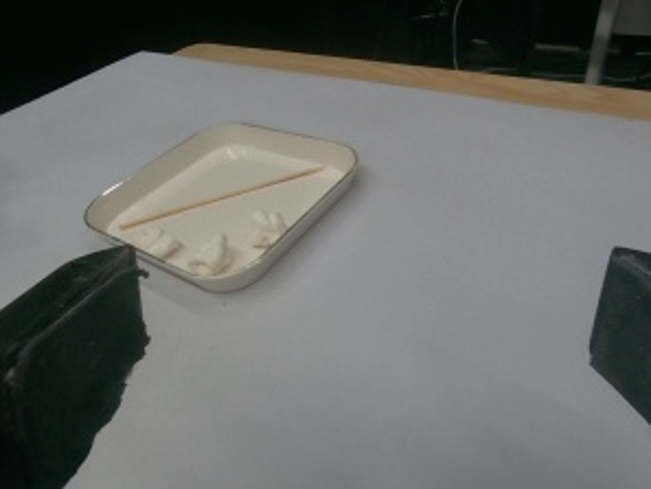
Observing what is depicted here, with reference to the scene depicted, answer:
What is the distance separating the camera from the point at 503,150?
339 mm

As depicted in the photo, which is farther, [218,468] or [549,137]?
[549,137]

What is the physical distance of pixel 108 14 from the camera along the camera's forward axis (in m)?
1.11

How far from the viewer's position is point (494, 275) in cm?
25.1

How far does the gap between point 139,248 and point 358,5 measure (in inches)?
57.35

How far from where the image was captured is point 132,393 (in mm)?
224

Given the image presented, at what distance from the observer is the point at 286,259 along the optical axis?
28.1 cm

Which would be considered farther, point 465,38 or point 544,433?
point 465,38

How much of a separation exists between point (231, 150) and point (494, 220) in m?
0.22

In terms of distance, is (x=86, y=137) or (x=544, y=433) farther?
(x=86, y=137)

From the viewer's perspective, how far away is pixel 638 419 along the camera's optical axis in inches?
7.26

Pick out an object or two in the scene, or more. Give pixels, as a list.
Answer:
- tray [314,200]

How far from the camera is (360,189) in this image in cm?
32.5

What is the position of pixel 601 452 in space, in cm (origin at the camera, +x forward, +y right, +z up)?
(17.7, 10.2, -7.7)

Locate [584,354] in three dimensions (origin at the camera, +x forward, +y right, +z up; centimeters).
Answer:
(20.9, 11.3, -4.8)

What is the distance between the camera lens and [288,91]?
47.2 cm

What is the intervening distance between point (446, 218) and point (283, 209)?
10.5 centimetres

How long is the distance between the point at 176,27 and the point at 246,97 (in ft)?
3.18
